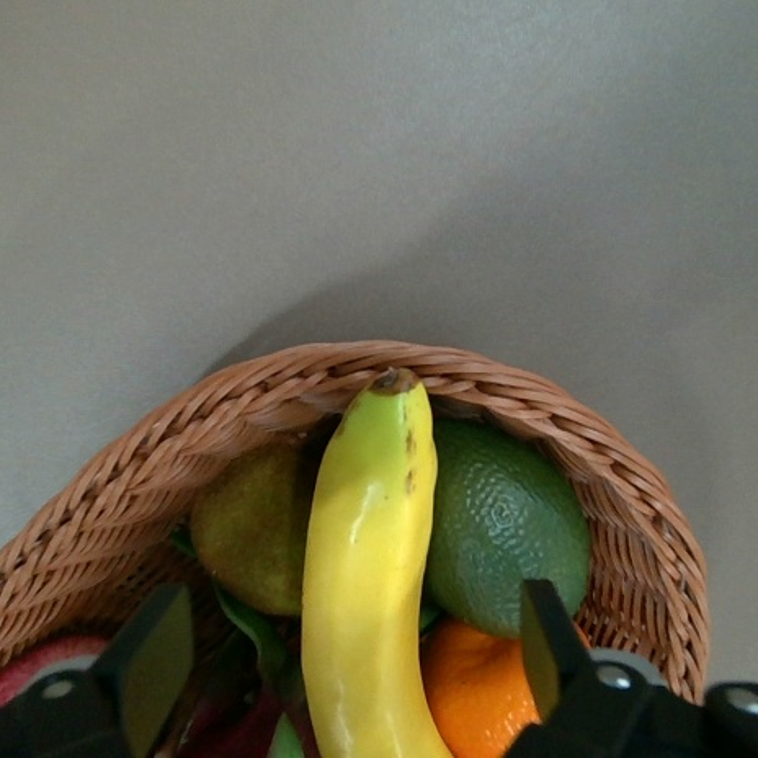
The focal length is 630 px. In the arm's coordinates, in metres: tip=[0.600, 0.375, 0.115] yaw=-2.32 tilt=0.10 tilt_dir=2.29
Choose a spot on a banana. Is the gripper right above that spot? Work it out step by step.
Banana: at (368, 593)
Spot straight below the gripper: (362, 545)
Gap right in the picture ≈ 0.002 m
Gap up in the picture ≈ -0.016 m
Picture right, in the arm's axes = (cos(yaw), sin(yaw)) = (cos(-2.32), sin(-2.32)) = (-0.681, -0.732)
Picture up, in the arm's axes = (-sin(yaw), cos(yaw)) = (0.732, -0.681)
Move = gap right * picture right + gap up * picture up = 0.002 * (-0.681, -0.732) + (-0.016) * (0.732, -0.681) = (-0.013, 0.009) m
New position = tip + move = (0.600, 0.375) + (-0.013, 0.009) = (0.587, 0.384) m
Length of the move = sqrt((-0.013)^2 + 0.009^2) = 0.016 m
Lined up (within 0.02 m)? 0.016 < 0.02, so yes
